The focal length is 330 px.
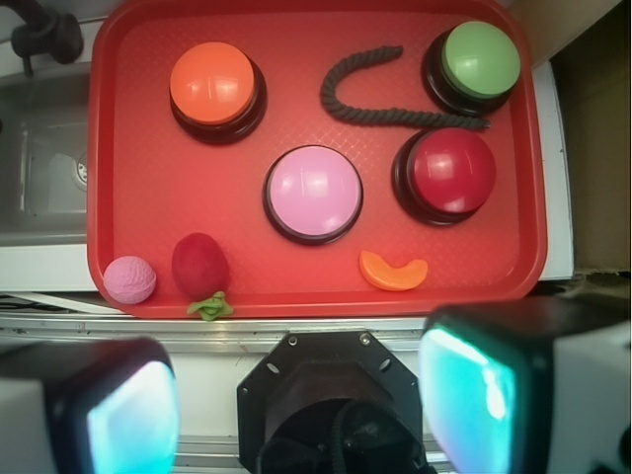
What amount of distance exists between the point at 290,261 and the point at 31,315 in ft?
0.807

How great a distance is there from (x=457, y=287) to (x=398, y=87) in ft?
0.635

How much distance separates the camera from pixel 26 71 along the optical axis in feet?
0.977

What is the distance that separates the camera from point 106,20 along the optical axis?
0.287 meters

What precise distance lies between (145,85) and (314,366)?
29.2 cm

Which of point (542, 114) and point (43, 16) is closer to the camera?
point (43, 16)

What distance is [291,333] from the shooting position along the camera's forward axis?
0.886 feet

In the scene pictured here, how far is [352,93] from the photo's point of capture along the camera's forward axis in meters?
0.298

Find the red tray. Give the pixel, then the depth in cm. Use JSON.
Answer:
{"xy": [538, 178], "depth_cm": 29.1}

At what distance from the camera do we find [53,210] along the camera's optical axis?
0.962 ft

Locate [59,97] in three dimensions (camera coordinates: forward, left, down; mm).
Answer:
(300, 237, -142)

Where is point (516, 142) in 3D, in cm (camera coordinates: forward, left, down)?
(30.0, -20.8, -9.5)

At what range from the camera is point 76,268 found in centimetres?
28.7

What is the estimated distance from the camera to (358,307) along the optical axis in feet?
0.919

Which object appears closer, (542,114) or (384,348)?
(384,348)

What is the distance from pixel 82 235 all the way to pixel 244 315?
0.168 m

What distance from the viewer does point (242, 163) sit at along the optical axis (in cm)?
29.3
